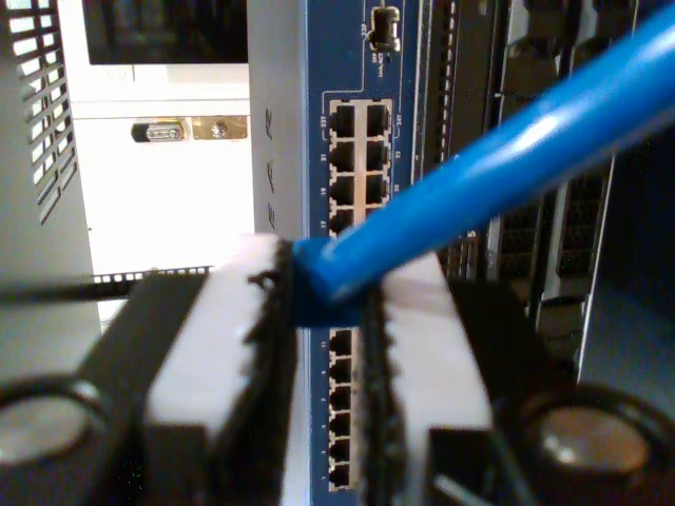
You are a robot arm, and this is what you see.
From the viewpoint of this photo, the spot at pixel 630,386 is 27.7 cm away.
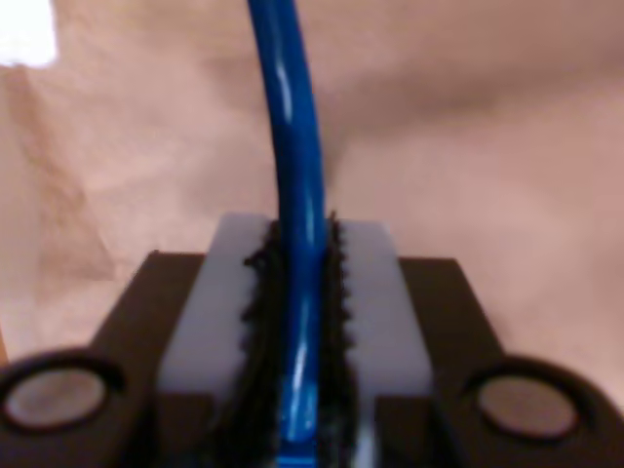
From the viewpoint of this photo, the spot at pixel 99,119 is 28.4 cm away.
